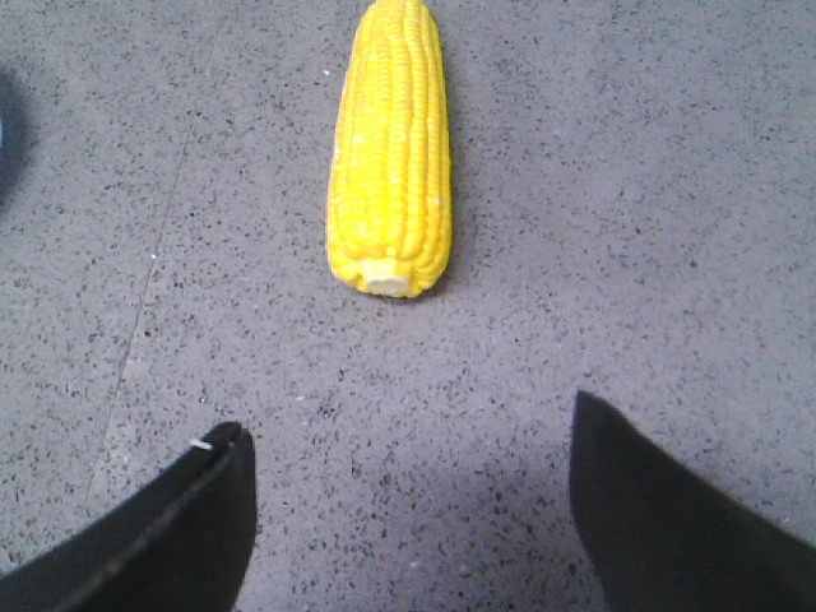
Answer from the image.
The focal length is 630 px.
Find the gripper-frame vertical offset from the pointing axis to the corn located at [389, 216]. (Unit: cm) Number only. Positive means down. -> -1.4
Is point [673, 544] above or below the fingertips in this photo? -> below
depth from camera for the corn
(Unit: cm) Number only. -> 23.9
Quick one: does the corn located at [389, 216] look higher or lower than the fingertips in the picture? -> higher
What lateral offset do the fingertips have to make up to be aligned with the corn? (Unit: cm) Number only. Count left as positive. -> 1.0
